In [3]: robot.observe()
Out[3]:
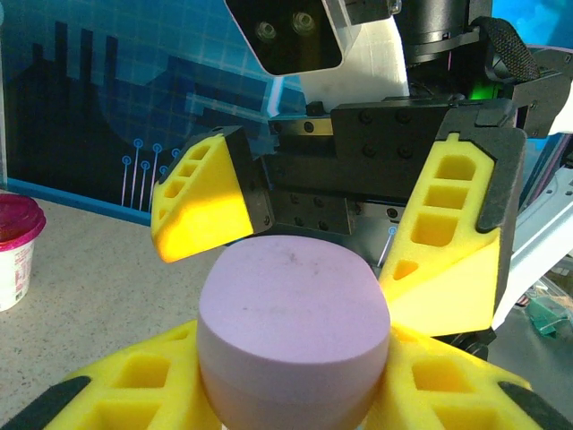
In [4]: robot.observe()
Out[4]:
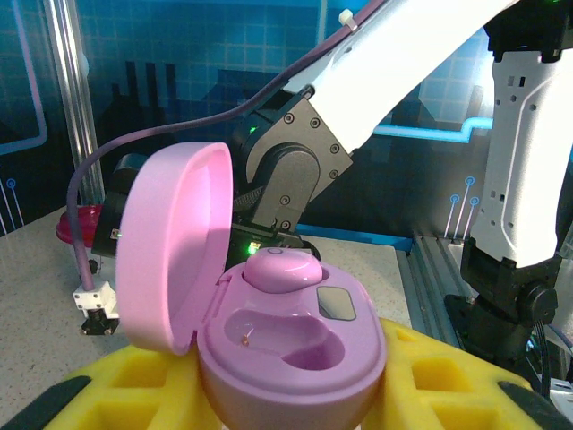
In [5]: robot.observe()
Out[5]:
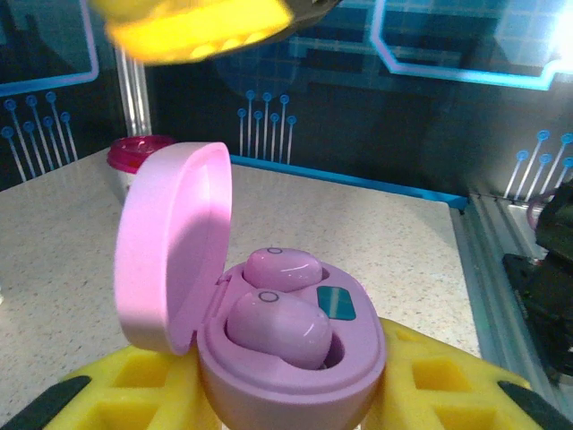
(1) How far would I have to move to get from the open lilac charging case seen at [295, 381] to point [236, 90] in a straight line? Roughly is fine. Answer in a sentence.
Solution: That's roughly 29 inches.
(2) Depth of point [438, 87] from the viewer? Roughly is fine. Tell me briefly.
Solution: About 24 inches.
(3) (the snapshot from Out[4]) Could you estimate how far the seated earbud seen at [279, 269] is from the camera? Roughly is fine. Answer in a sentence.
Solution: The camera is 3 inches from the seated earbud seen at [279, 269].
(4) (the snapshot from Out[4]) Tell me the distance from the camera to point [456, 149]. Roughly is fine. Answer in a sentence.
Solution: That's 25 inches.
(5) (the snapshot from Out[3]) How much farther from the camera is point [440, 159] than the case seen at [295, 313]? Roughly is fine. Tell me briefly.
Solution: Something like 2 inches.
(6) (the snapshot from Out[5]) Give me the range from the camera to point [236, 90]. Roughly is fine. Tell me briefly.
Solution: Roughly 28 inches.
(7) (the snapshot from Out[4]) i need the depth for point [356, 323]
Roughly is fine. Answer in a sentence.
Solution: The depth is 3 inches.
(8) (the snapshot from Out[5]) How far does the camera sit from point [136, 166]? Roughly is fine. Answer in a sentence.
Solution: It's roughly 17 inches from the lens.
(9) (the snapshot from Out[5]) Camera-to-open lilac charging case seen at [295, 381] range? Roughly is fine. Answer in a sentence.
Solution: The open lilac charging case seen at [295, 381] sits about 2 inches away.
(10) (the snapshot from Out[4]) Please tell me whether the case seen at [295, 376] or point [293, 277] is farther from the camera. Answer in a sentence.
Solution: Point [293, 277] is deeper.
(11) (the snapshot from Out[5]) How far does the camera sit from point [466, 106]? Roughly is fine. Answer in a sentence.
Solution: I'd estimate 24 inches.
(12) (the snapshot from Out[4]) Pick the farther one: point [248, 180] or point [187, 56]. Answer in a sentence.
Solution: The more distant is point [187, 56].
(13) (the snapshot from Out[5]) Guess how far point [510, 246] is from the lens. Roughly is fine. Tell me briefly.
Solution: Maybe 20 inches.
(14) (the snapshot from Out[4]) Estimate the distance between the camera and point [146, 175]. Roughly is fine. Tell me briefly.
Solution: Roughly 3 inches from the viewpoint.
